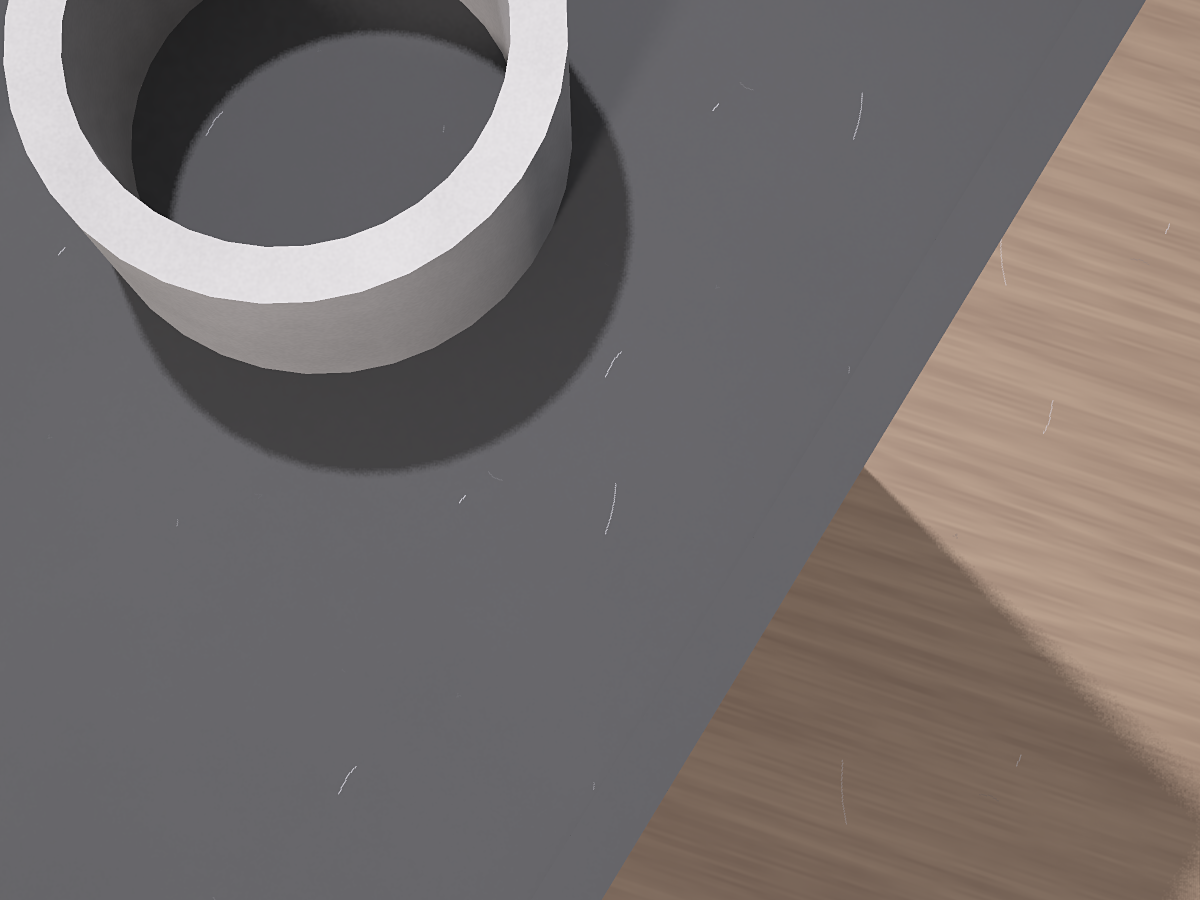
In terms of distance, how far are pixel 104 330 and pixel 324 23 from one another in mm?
74

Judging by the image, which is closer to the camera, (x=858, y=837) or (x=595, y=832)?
(x=595, y=832)

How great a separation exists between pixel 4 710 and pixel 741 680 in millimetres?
605

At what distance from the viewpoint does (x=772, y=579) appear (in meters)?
0.34

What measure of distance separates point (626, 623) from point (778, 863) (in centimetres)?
58.4

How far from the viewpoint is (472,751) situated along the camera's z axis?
1.107ft

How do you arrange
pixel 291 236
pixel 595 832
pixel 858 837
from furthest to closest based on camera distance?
1. pixel 858 837
2. pixel 291 236
3. pixel 595 832

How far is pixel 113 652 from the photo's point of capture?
34.1cm

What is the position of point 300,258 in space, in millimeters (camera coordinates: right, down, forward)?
(-49, -32, 306)

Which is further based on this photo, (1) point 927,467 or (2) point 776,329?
(1) point 927,467

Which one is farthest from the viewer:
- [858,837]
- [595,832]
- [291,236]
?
[858,837]

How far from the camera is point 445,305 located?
0.33 metres

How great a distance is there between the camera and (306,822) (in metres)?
0.34

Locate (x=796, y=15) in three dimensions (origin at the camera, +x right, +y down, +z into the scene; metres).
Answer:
(0.039, -0.086, 0.366)

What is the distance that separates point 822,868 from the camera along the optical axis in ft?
2.94

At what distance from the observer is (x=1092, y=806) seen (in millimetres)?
901

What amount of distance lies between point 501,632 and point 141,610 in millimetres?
67

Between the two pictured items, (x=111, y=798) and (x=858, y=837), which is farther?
(x=858, y=837)

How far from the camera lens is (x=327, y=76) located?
364 millimetres

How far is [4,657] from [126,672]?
0.02m

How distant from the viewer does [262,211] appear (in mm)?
358

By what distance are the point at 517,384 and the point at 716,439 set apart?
0.04 m

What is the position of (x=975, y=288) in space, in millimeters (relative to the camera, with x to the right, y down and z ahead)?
(193, -83, 953)
